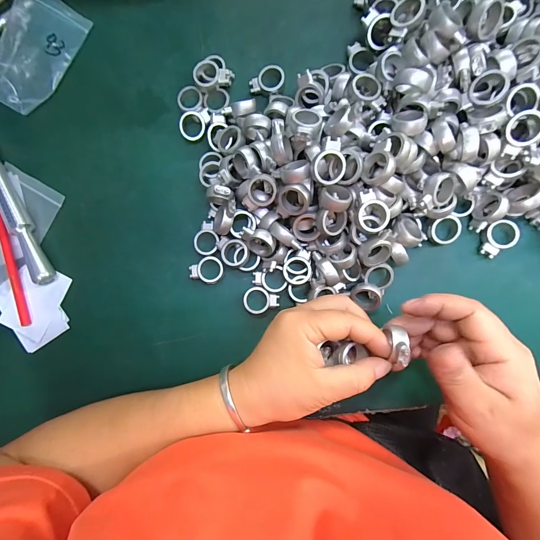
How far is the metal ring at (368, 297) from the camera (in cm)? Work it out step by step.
Edge pixels: (355, 285), (378, 306)
Actual span ≈ 2.8 cm
Span in the image = √((378 - 355)² + (306 - 285)²) = 31 px
Focal length ≈ 310 px
Depth = focal length · actual span / span in the image = 310 · 2.8 / 31 = 28.0 cm
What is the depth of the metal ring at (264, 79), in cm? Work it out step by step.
Edge pixels: (248, 81), (284, 81)
Actual span ≈ 3.5 cm
Span in the image = 284 - 248 = 36 px
Depth = focal length · actual span / span in the image = 310 · 3.5 / 36 = 30.1 cm
